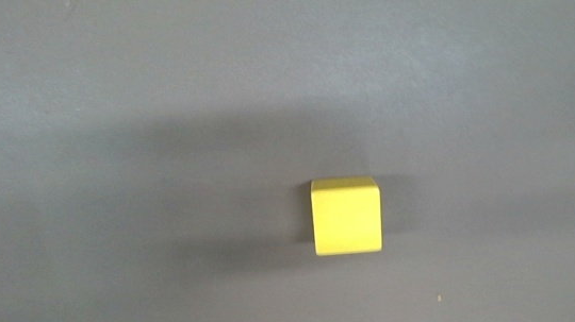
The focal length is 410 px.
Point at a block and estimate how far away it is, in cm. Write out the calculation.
Position in the image: (346, 216)
Opposite edges: (344, 178), (349, 253)
Size in pixels = sqrt((349 - 344)^2 + (253 - 178)^2) = 75 px
True size: about 5.9 cm
Depth = focal length * true size / size in pixels = 410 * 5.9 / 75 = 32.3 cm
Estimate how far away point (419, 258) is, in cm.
36.2
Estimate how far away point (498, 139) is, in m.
0.34
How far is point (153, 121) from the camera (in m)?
0.32
